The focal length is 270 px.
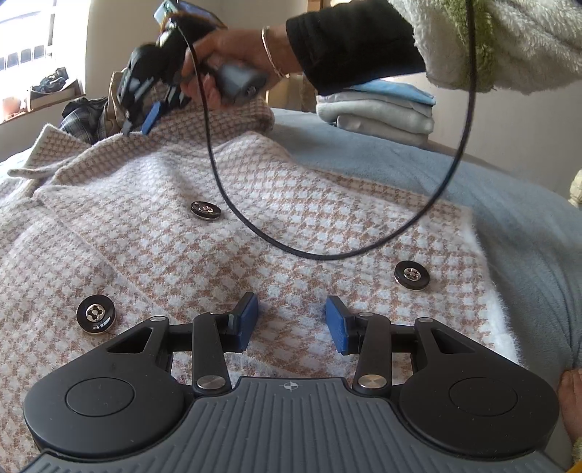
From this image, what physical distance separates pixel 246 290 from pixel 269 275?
0.019m

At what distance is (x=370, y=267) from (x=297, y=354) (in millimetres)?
90

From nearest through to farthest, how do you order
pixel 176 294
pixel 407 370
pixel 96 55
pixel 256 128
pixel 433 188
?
pixel 407 370
pixel 176 294
pixel 433 188
pixel 256 128
pixel 96 55

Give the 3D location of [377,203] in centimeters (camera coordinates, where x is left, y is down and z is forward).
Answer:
(-8.6, -3.7, 26.5)

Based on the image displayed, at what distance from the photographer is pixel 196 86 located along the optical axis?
0.639 ft

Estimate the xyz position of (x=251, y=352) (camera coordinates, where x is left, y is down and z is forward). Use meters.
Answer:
(0.020, 0.056, 0.126)

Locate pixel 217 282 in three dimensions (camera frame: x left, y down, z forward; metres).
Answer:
(0.045, 0.026, 0.158)

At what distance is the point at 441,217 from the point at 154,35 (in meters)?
2.074

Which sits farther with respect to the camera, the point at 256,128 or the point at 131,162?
the point at 256,128

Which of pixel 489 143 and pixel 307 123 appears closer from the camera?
pixel 307 123

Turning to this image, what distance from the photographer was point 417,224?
9.36 inches

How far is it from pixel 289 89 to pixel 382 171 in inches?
58.79

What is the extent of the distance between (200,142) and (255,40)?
224mm

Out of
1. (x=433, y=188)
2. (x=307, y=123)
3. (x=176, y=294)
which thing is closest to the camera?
(x=176, y=294)

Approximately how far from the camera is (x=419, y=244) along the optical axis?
0.216m

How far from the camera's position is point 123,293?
14.3 centimetres

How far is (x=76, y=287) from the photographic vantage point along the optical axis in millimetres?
134

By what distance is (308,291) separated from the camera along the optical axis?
16.3 centimetres

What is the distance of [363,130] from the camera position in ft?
1.937

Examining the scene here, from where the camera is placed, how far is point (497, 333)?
0.137 meters

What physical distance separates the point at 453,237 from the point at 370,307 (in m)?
0.134

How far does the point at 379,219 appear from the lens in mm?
237

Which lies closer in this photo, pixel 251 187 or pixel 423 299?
pixel 423 299
